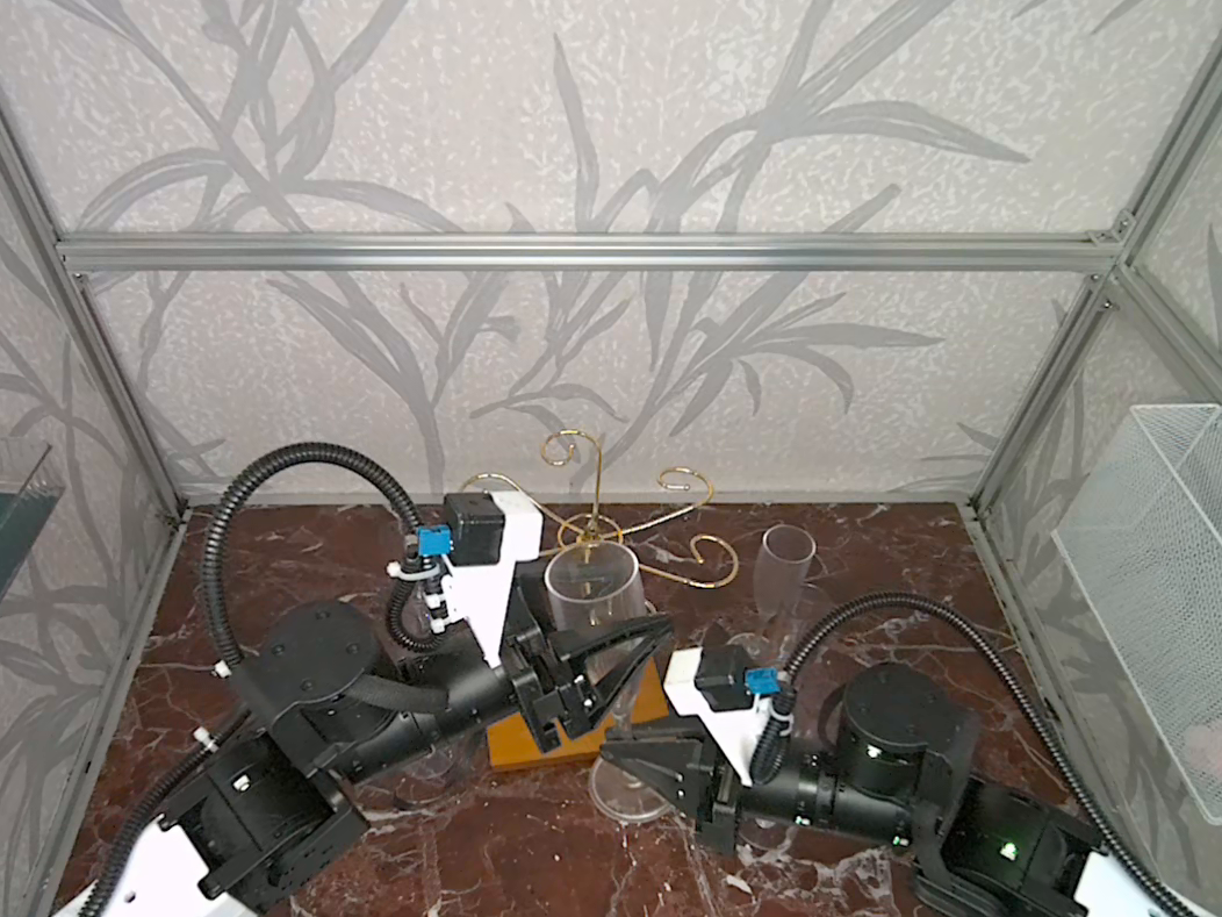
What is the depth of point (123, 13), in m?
0.80
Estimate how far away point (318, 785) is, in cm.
45.1
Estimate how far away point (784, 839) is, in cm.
92.1
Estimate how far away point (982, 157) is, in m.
0.92
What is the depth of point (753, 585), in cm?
95.5
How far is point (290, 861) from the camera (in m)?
0.45
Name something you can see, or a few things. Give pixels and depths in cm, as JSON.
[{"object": "aluminium frame crossbar", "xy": [1008, 250], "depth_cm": 95.5}]
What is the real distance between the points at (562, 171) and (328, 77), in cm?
25.3
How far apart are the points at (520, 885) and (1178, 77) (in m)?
1.04
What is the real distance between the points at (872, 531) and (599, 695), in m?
0.85
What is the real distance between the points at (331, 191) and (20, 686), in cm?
63.8
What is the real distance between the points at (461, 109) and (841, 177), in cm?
41.5
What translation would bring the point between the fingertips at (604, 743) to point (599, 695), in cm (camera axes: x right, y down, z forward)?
-1.1, -4.9, -11.2
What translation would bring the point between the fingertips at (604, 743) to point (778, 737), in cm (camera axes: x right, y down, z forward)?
9.7, -2.2, -9.3
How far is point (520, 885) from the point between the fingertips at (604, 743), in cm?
35.5
